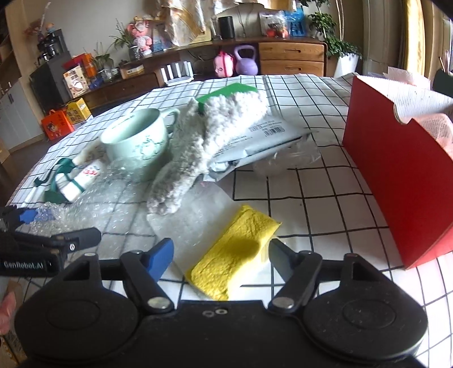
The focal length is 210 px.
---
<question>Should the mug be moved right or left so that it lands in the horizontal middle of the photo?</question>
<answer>Right.</answer>
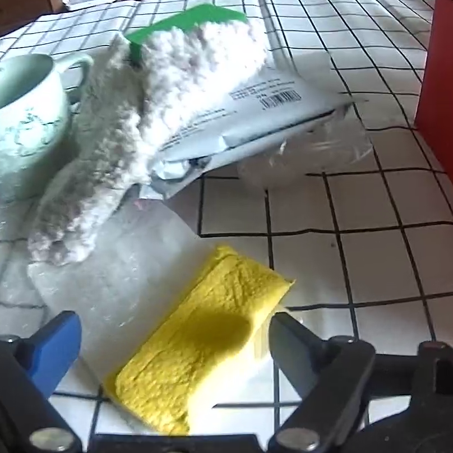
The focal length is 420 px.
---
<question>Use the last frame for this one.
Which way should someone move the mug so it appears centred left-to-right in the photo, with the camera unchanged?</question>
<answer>Right.</answer>
